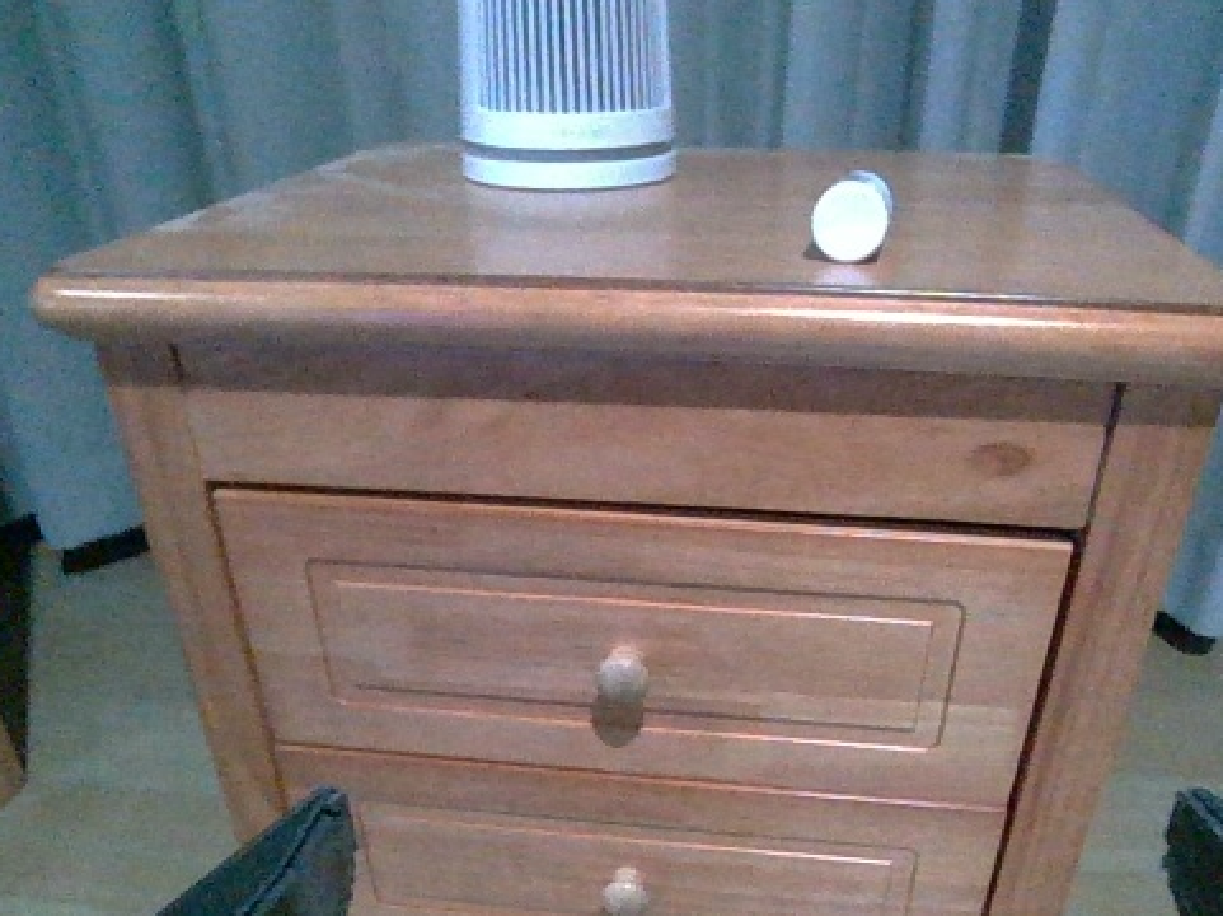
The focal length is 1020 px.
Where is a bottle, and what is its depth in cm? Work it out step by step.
Pixel: (850, 212)
Edge pixels: (836, 262), (866, 172)
Span in the image = √((866 − 836)² + (262 − 172)²) = 95 px
Physical span ≈ 3.6 cm
Depth = focal length × physical span / span in the image = 1020 × 3.6 / 95 = 38.7 cm
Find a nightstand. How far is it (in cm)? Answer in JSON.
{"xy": [649, 293], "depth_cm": 37.3}
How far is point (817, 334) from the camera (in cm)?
36.9
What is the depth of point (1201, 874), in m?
0.096
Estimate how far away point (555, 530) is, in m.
0.437
